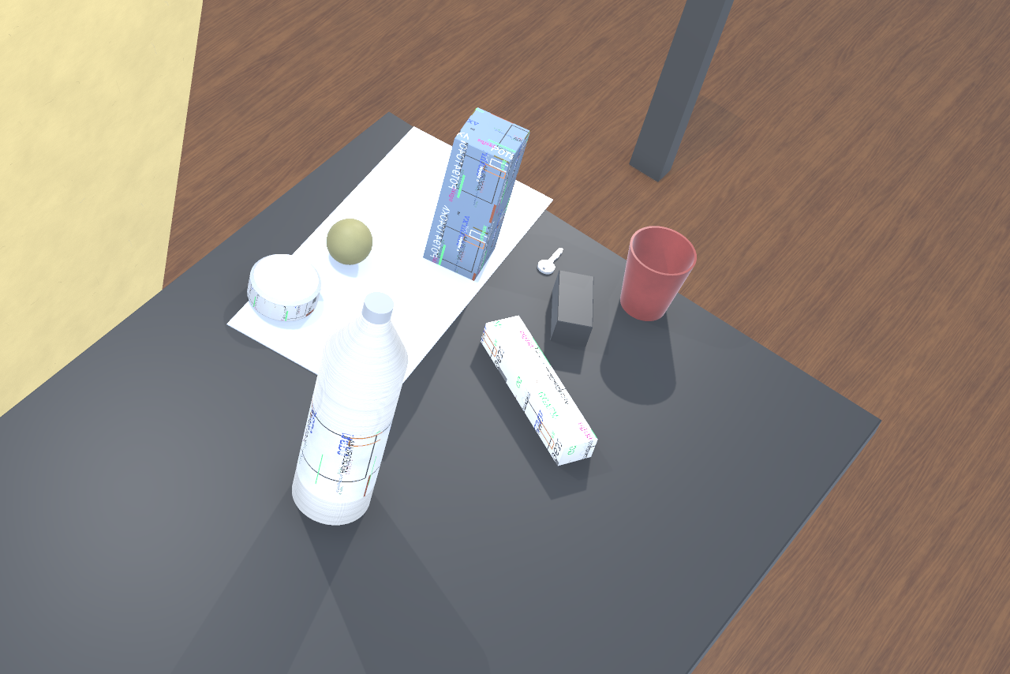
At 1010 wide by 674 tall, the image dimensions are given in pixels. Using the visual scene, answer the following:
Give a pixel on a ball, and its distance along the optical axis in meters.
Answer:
(349, 241), 2.505 meters

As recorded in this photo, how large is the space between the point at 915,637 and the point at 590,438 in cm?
123.3

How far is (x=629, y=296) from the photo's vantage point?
2575mm

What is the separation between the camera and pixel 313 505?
2.256m

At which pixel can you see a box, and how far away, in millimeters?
[538,391], 2428 millimeters

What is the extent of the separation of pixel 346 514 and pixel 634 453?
373mm

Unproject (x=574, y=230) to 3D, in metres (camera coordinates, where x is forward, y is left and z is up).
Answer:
(2.679, -0.090, 0.138)

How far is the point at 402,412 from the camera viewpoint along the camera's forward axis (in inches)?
94.70

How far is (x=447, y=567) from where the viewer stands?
2.269 m

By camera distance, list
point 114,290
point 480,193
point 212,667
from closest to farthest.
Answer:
point 212,667 → point 480,193 → point 114,290

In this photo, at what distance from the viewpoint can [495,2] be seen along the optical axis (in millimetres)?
4321

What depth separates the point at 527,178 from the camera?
3.973m

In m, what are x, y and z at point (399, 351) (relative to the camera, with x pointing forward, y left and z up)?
(2.121, 0.108, -0.015)

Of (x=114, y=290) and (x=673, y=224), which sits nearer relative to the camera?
(x=114, y=290)

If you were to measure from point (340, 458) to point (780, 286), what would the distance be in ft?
6.169

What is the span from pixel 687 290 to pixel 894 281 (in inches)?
17.13

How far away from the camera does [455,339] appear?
2502 mm

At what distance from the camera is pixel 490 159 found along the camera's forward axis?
7.995 feet
